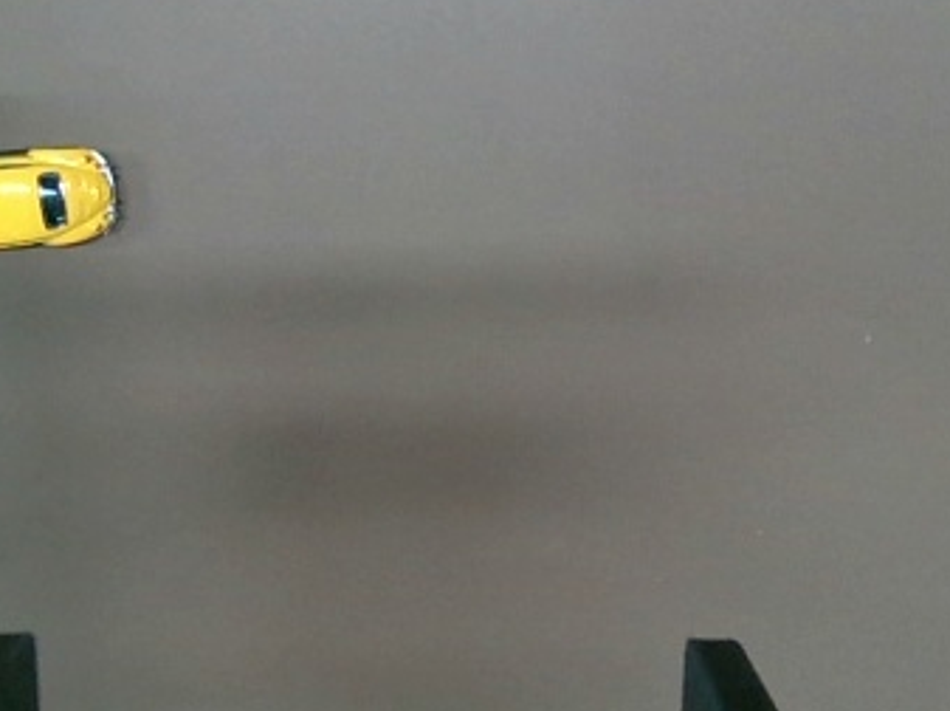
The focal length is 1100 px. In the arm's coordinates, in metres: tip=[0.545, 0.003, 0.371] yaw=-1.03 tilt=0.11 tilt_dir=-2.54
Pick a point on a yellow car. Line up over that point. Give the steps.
Yellow car: pixel (46, 196)
Going straight down, the gripper lands at: (407, 216)
Error right in the picture: about -0.165 m
Error up in the picture: about 0.017 m
Picture right, in the arm's axes = (cos(yaw), sin(yaw)) = (cos(-1.03), sin(-1.03)) = (0.515, -0.857)
Picture up, in the arm's axes = (-sin(yaw), cos(yaw)) = (0.857, 0.515)
Move = error right * picture right + error up * picture up = -0.165 * (0.515, -0.857) + 0.017 * (0.857, 0.515) = (-0.070, 0.150) m
Goal = tip + move = (0.545, 0.003) + (-0.070, 0.150) = (0.475, 0.153) m
Distance to move = sqrt((-0.070)^2 + 0.150^2) = 0.166 m
Lined up before moving (within 0.02 m)? 0.166 >= 0.02, so no
